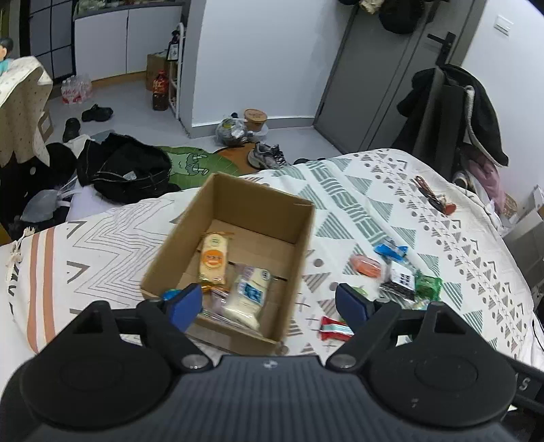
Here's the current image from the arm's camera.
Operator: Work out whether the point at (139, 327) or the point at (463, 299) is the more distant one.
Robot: The point at (463, 299).
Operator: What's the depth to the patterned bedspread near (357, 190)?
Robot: About 21.4 inches.
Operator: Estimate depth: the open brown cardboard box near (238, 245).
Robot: About 15.2 inches.
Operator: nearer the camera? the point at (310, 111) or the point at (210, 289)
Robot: The point at (210, 289).
